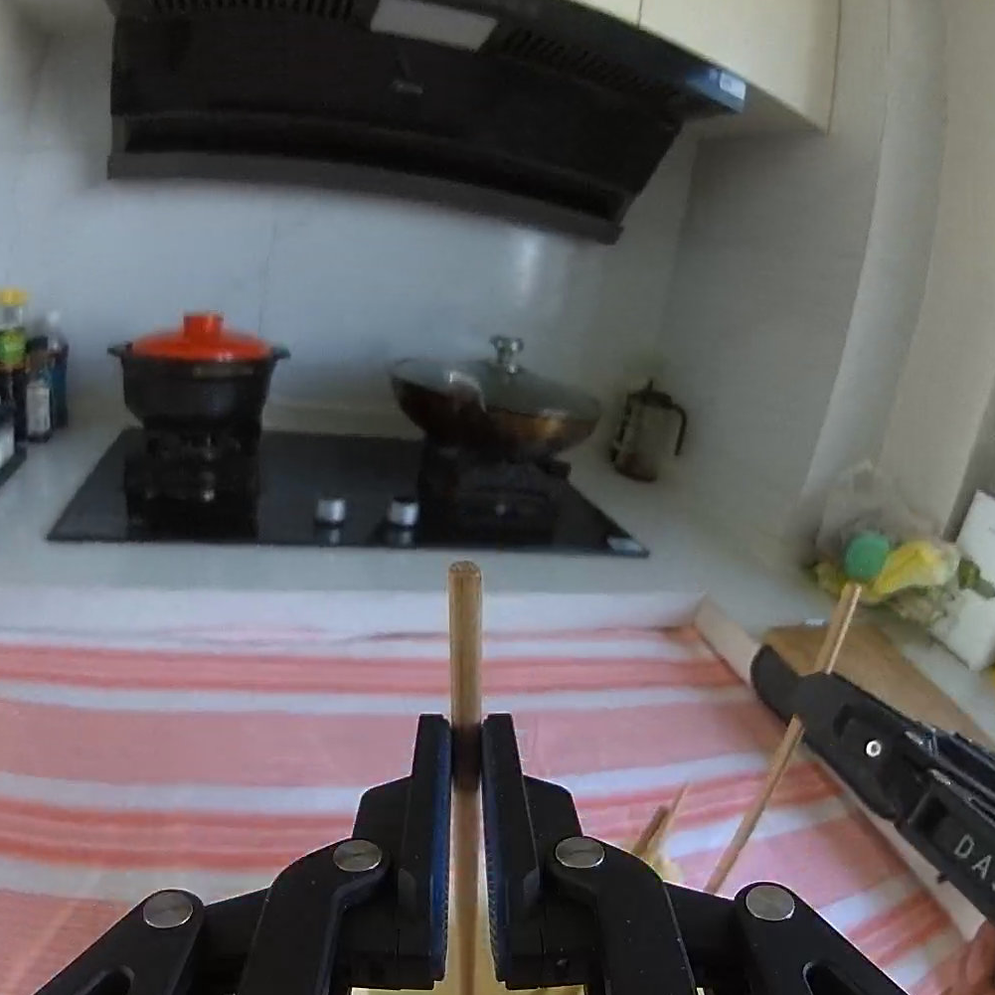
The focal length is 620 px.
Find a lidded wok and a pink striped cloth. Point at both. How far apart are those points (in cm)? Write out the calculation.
Lidded wok: pixel (495, 407), depth ≈ 73.2 cm
Pink striped cloth: pixel (117, 794), depth ≈ 38.0 cm
Difference in the image plane ≈ 47.0 cm
Depth difference = 73.2 - 38.0 = 35.2 cm
Distance = sqrt(difference in the image plane^2 + depth difference^2) = sqrt(47.0^2 + 35.2^2) = 58.7 cm
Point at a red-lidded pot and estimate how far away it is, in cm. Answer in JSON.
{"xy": [202, 377], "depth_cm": 67.0}
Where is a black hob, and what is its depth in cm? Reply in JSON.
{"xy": [326, 501], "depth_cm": 69.7}
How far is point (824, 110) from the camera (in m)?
0.643
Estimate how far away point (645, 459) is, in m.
1.167
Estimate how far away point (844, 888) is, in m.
0.403
